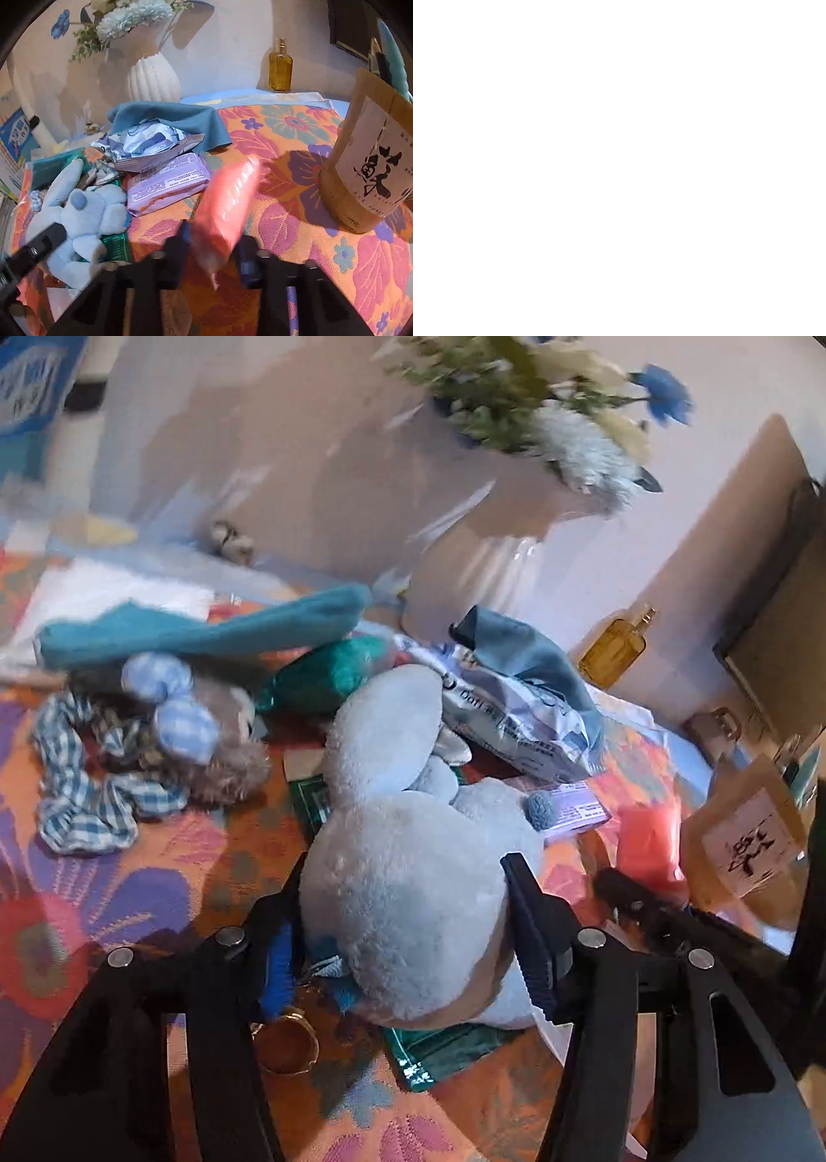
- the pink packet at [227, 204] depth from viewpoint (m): 0.086
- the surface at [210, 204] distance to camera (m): 0.090
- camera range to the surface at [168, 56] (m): 0.240
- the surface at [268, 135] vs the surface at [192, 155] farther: surface at [268, 135]
